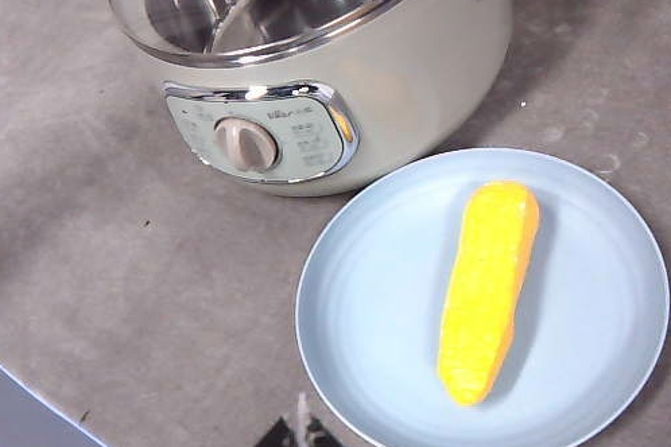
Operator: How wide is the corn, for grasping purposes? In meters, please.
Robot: ~0.036 metres
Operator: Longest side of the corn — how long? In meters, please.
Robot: ~0.128 metres
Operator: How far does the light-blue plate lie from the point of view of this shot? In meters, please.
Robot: ~0.332 metres
